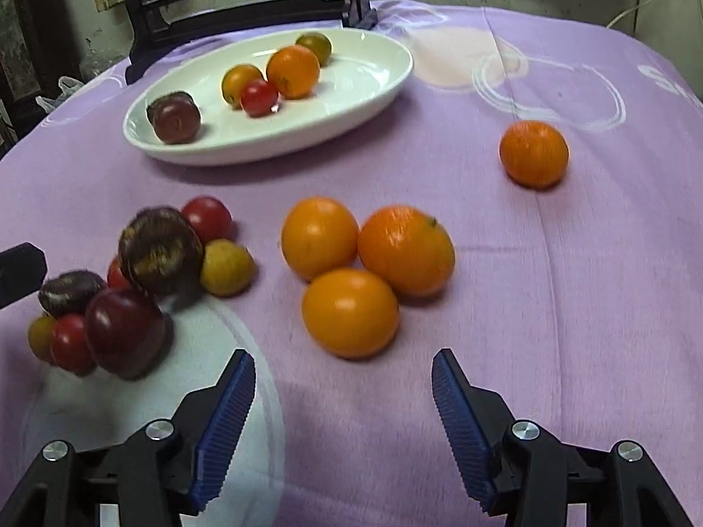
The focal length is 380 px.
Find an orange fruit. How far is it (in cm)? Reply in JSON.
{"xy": [350, 312], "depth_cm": 13.8}
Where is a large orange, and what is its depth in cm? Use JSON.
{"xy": [405, 246], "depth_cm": 14.8}
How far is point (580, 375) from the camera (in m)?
0.131
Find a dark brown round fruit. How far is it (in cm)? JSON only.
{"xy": [160, 251], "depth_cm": 15.4}
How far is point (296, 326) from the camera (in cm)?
16.6
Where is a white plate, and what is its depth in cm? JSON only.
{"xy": [368, 68], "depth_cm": 32.2}
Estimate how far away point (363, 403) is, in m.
0.140
